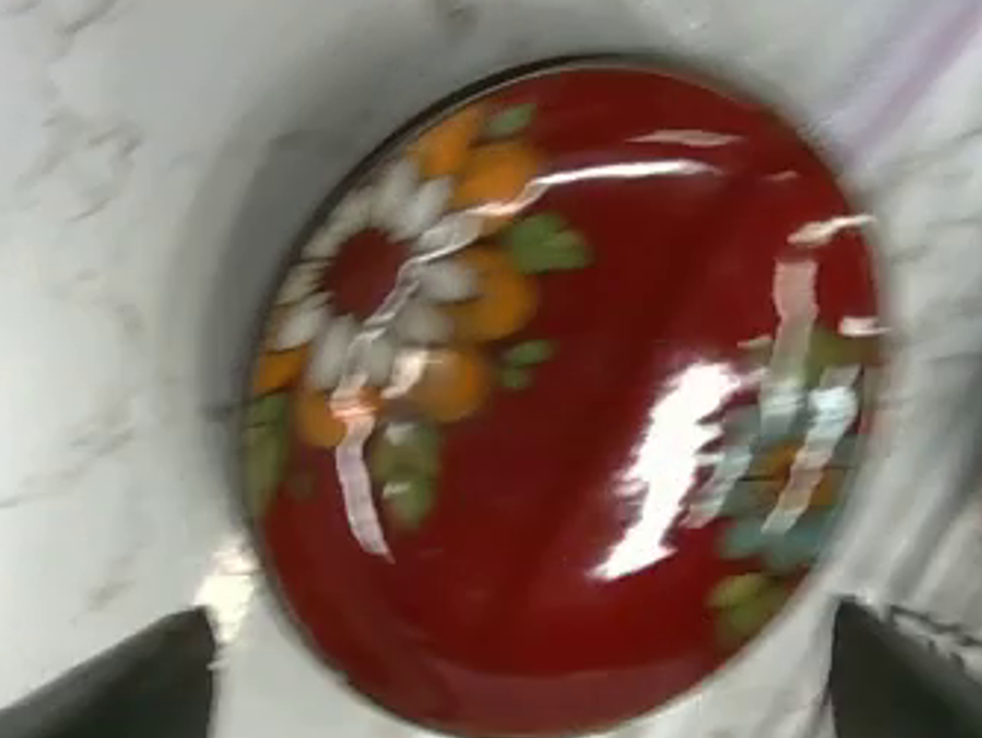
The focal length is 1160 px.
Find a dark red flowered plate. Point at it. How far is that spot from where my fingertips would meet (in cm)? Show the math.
Where the fingertips would meet: at (517, 630), depth ~ 14.9 cm
Dark red flowered plate: at (567, 364), depth ~ 26.1 cm
Forward = object depth - fingertip depth = 26.1 - 14.9 = 11.2 cm
Right of the fingertips ~ 1.0 cm
Down from the fingertips ~ -4.6 cm
Distance = sqrt(forward**2 + right**2 + down**2) = sqrt(11.2**2 + 1.0**2 + (-4.6)**2) = 12.1 cm
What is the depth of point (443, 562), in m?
0.267
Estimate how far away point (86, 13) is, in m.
0.205
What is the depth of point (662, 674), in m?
0.294
